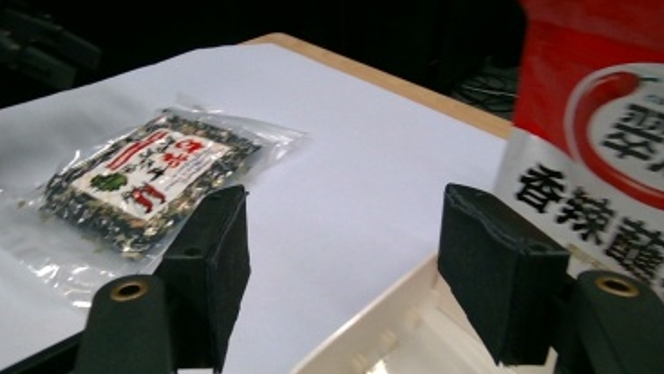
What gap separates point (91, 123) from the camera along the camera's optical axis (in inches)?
18.25

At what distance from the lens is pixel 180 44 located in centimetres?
121.5

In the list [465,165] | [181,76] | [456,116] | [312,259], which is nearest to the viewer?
[312,259]

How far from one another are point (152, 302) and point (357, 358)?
196mm

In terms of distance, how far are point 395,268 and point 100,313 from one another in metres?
0.270

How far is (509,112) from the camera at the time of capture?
72.22 inches

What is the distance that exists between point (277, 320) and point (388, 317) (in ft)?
0.261

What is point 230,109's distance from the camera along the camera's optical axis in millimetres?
495

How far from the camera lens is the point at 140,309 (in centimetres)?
5.9

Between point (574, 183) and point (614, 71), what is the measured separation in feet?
0.208

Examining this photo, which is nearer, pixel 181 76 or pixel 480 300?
pixel 480 300

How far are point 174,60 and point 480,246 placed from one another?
63.5cm

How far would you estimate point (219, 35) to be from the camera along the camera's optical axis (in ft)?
4.353

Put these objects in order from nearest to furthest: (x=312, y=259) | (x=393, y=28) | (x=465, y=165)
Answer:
1. (x=312, y=259)
2. (x=465, y=165)
3. (x=393, y=28)

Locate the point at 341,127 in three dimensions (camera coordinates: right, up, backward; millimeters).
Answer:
(10, 70, -465)

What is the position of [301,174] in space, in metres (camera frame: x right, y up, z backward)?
(-0.032, 0.013, -0.397)

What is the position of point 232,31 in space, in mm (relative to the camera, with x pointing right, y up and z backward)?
(-353, 551, -1370)

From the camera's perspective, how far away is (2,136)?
44.1 cm

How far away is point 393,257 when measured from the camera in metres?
0.319

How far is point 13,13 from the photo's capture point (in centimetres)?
36.3

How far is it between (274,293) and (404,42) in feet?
5.198

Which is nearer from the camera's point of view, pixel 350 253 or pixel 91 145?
pixel 350 253

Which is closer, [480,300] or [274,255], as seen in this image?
[480,300]
